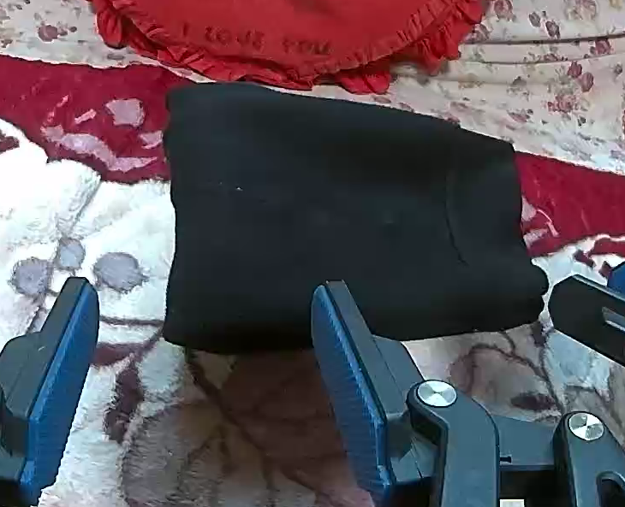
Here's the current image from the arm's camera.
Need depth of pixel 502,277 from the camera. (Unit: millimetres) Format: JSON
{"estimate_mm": 265}
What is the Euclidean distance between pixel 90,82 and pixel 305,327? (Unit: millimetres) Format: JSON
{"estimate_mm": 269}
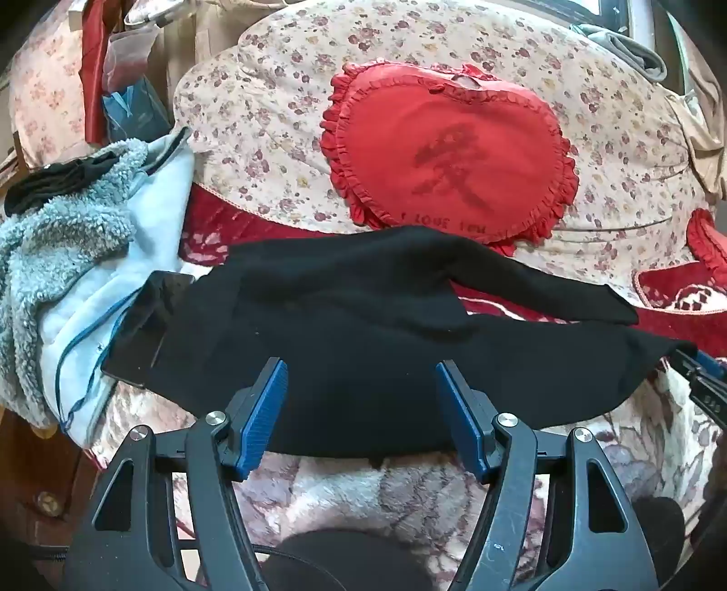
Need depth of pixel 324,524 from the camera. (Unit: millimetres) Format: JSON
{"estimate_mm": 154}
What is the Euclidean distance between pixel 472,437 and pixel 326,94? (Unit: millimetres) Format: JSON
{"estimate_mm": 633}
